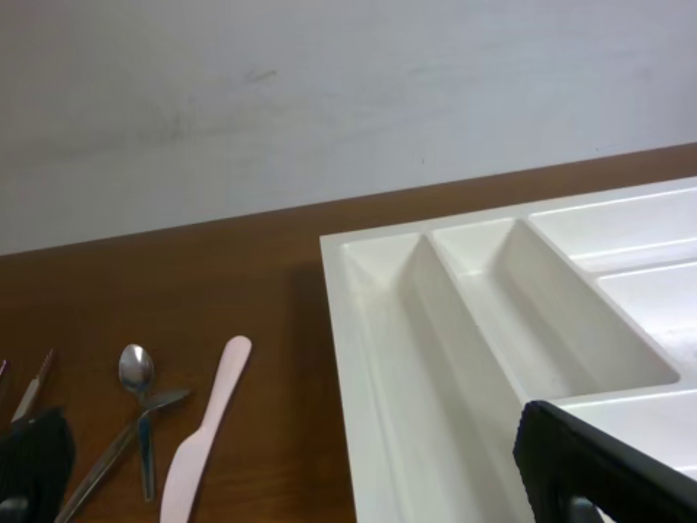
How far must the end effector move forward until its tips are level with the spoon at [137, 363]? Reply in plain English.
Looks like 22.6 cm.

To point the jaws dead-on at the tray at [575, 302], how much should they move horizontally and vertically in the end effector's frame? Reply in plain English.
To center the tray at [575, 302] on the tool axis, the gripper moves 19.7 cm right and 10.0 cm down.

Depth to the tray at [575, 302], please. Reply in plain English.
Estimated at 33.3 cm.

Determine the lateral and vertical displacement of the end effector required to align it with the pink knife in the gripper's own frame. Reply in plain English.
Move 7.1 cm left and 17.7 cm down to align with the pink knife.

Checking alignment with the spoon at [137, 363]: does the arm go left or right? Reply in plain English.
From what I can see, left.

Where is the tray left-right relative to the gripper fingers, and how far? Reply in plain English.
Estimate: 19.7 cm right.

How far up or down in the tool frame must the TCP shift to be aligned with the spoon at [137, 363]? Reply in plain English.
The up/down offset of the spoon at [137, 363] from the tool axis, in the tool frame, is 16.2 cm down.

